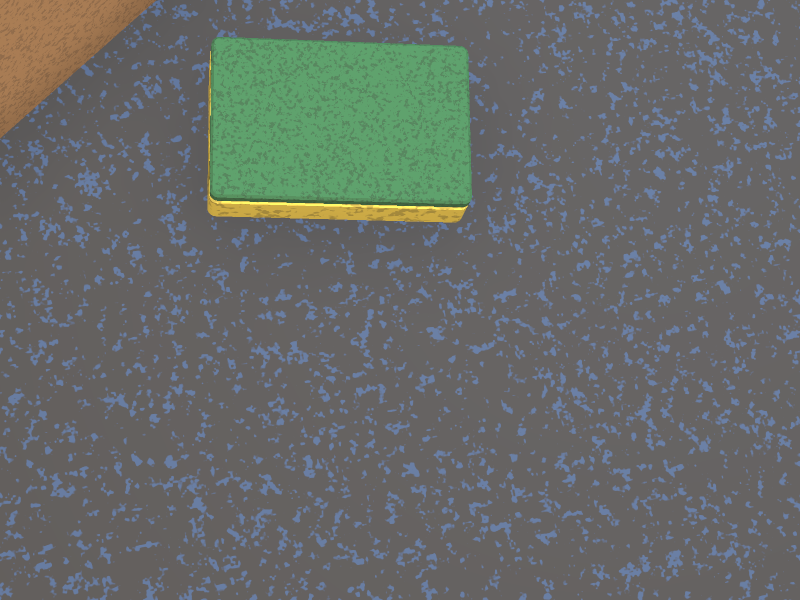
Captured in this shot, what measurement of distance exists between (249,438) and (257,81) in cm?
13.4

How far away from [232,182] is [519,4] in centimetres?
14.7

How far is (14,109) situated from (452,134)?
165 millimetres

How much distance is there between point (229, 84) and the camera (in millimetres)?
751

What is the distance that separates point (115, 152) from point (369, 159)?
0.099 metres

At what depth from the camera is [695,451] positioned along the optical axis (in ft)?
2.508

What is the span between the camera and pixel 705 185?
0.794 metres

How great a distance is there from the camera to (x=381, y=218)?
30.21 inches

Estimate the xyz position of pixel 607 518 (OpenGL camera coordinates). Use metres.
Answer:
(0.078, -0.082, -0.753)

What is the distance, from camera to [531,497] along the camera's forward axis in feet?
2.465

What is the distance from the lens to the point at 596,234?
0.782m

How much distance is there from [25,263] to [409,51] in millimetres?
166

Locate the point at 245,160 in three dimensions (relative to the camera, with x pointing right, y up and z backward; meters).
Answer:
(-0.057, 0.052, -0.744)

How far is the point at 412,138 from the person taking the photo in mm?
755

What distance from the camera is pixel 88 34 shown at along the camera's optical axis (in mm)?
750

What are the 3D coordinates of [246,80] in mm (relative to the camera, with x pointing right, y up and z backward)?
(-58, 83, -752)

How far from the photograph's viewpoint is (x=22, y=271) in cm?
74.8

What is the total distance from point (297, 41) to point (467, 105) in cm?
6.9
